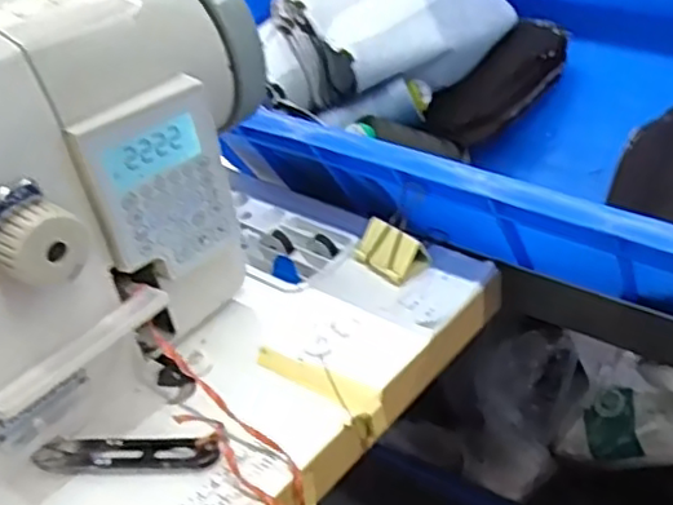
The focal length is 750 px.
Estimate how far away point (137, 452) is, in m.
0.423
